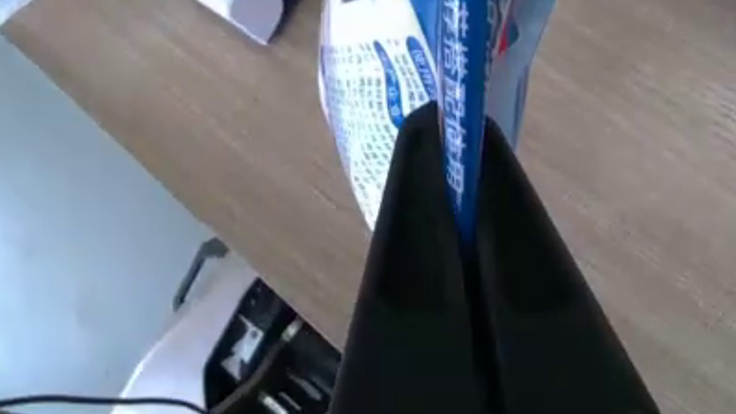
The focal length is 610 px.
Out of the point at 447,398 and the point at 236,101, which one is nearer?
the point at 447,398

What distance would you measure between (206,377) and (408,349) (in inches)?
42.46

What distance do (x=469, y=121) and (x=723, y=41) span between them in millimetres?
285

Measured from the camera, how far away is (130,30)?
1.521 ft

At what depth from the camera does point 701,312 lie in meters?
0.305

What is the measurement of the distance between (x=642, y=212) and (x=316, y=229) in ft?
0.637

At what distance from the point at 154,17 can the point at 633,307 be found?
385 mm

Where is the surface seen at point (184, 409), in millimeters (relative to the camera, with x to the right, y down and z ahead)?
(-309, 341, 1069)

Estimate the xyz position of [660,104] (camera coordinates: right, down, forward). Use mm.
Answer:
(159, -55, 316)

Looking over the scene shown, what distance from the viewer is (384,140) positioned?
13.7cm

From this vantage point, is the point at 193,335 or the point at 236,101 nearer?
the point at 236,101

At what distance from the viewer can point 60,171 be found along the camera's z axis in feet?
5.158

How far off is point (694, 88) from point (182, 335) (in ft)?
3.238

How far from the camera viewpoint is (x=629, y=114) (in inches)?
12.68

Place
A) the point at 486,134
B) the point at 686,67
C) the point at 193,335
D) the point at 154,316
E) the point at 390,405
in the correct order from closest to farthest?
the point at 390,405, the point at 486,134, the point at 686,67, the point at 193,335, the point at 154,316

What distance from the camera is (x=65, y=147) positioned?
1575 mm

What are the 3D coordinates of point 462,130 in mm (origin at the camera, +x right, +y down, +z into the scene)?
(15, -12, 92)

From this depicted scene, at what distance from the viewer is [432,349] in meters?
0.076

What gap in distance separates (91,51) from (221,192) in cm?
17.2

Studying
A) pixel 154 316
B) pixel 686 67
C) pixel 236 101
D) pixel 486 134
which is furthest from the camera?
pixel 154 316

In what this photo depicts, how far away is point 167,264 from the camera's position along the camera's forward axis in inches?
56.27

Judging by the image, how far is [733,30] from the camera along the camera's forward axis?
0.304 metres

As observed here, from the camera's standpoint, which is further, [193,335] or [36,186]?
[36,186]
